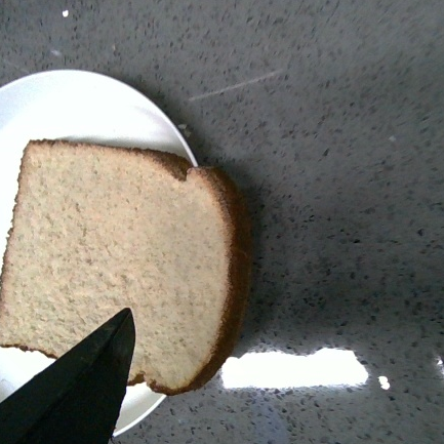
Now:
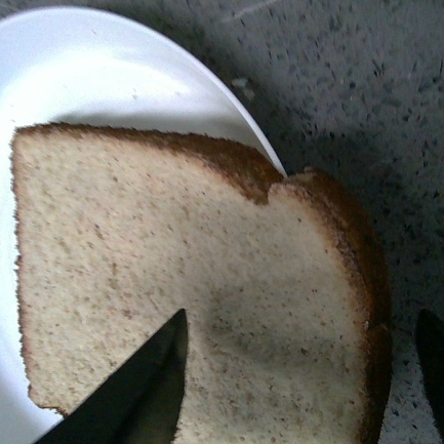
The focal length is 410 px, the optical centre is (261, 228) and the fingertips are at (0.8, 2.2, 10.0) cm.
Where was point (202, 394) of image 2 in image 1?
[133, 307]
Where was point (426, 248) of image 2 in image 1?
[283, 229]
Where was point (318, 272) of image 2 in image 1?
[208, 216]
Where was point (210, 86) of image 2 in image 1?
[163, 124]
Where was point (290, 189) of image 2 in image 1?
[197, 170]
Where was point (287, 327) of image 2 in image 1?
[190, 252]
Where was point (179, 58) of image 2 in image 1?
[146, 107]
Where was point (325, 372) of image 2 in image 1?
[208, 276]
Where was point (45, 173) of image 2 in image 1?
[44, 170]
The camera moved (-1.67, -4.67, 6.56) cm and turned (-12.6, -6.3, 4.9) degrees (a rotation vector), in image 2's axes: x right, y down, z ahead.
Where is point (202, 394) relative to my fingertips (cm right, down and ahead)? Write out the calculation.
Match in image 1: (133, 307)
Lens distortion: small
With the camera's turn undone = (133, 307) rotated by (12.6, 6.3, -4.9) degrees = (186, 223)
Shift in y = 223 − 394 = -171 px
Pixels from centre = 223 − 228 = -5 px
Depth = (focal length × move down − pixels from centre × move ahead) ÷ shift = (410 × (-4.67) − (-5) × 6.56) ÷ (-171) = (-1914.7 − (-32.8)) ÷ (-171) = -1881.9 ÷ (-171) = 11.0 cm
Right of the camera = (x − centre x) × depth ÷ focal length = (202 − 261) × 11.0 ÷ 410 = -1.6 cm
Down from the camera = (y − centre y) × depth ÷ focal length = (394 − 228) × 11.0 ÷ 410 = 4.5 cm
From the fingertips = (right, down, depth) − fingertips = (-1.6, 4.5, 11.0) − (0.8, 2.2, 10.0) = (-2.4, 2.3, 1.0) cm
Would closing now pinch that exact spot? no
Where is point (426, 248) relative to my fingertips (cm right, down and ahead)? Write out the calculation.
Match in image 1: (283, 229)
Lens distortion: small
With the camera's turn undone = (283, 229) rotated by (12.6, 6.3, -4.9) degrees = (326, 133)
Shift in y = 133 − 248 = -115 px
Pixels from centre = 133 − 228 = -95 px
Depth = (focal length × move down − pixels from centre × move ahead) ÷ shift = (410 × (-4.67) − (-95) × 6.56) ÷ (-115) = (-1914.7 − (-623.2)) ÷ (-115) = -1291.5 ÷ (-115) = 11.2 cm
Right of the camera = (x − centre x) × depth ÷ focal length = (426 − 261) × 11.2 ÷ 410 = 4.5 cm
Down from the camera = (y − centre y) × depth ÷ focal length = (248 − 228) × 11.2 ÷ 410 = 0.5 cm
From the fingertips = (right, down, depth) − fingertips = (4.5, 0.5, 11.2) − (0.8, 2.2, 10.0) = (3.7, -1.7, 1.2) cm
Would closing now pinch that exact spot? no
